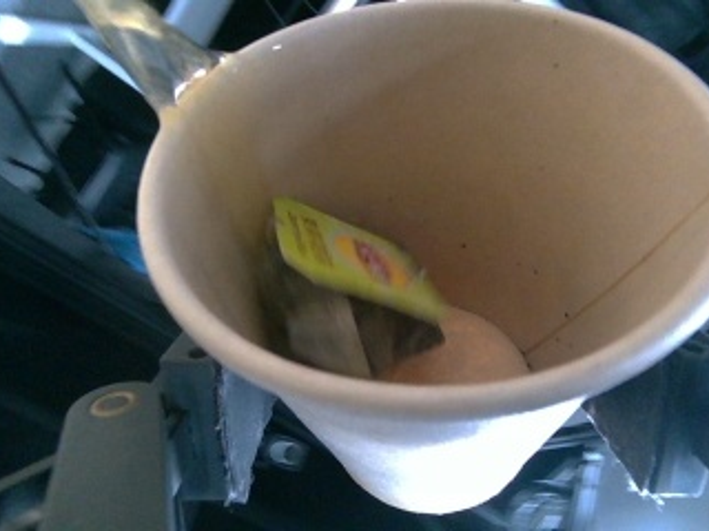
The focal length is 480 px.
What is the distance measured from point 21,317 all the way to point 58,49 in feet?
3.344

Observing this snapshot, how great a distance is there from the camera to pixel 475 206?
0.378ft

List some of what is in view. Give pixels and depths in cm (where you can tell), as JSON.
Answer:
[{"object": "paper cup", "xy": [453, 233], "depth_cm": 12.7}, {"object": "yellow tag", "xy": [353, 259]}]

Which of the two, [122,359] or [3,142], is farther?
[3,142]

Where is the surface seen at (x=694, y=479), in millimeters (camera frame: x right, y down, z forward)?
(53, 33, 72)

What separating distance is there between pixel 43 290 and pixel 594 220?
1.399 meters

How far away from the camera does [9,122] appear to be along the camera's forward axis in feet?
5.443

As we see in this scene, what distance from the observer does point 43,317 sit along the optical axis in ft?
3.956

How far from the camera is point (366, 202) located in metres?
0.120

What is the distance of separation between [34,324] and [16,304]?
0.205 feet

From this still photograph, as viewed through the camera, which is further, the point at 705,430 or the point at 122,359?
the point at 122,359

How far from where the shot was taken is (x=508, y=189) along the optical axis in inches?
4.03

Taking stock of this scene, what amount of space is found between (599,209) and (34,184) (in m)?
2.021

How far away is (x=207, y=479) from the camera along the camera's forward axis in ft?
0.244

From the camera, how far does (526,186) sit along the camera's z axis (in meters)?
0.097

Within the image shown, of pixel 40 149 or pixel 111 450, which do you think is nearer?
pixel 111 450

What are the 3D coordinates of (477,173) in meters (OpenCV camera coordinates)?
(0.028, -0.021, 0.106)

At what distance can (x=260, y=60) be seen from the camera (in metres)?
0.082
